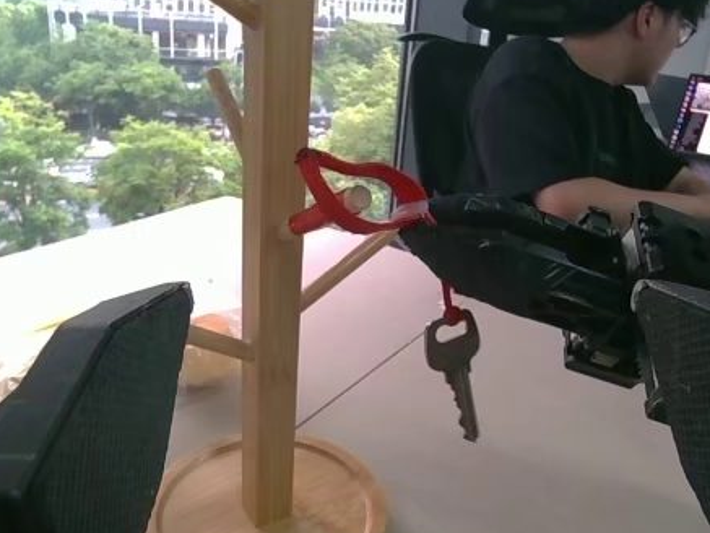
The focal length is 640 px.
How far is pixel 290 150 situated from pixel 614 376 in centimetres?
14.5

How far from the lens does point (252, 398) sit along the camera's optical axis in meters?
0.313

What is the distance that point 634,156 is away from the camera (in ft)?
3.320

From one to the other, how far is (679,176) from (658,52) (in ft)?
0.664

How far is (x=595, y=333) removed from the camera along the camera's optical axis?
20.6 cm

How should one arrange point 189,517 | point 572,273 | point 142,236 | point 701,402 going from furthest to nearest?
point 142,236 > point 189,517 > point 572,273 > point 701,402

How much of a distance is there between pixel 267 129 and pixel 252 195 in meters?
0.029

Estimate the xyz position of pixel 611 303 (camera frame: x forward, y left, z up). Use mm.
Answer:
(198, -80, -11)

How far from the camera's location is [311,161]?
0.231 metres

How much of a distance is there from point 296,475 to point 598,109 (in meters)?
0.820

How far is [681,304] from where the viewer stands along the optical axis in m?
0.088

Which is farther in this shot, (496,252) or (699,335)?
(496,252)

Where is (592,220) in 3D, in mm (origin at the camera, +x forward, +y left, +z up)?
(218, -81, 16)

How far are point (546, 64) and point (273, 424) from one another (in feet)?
2.712

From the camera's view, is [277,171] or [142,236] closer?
[277,171]

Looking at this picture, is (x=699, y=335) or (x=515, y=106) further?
(x=515, y=106)

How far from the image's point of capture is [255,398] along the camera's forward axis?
0.309 m

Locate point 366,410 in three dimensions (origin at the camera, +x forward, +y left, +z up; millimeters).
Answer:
(462, -8, -104)

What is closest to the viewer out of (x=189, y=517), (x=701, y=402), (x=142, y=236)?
(x=701, y=402)

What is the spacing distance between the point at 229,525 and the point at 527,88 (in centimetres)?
80.4

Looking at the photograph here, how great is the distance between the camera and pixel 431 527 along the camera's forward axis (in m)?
0.362

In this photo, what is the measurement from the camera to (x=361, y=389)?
487 millimetres

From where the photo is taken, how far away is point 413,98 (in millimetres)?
1042
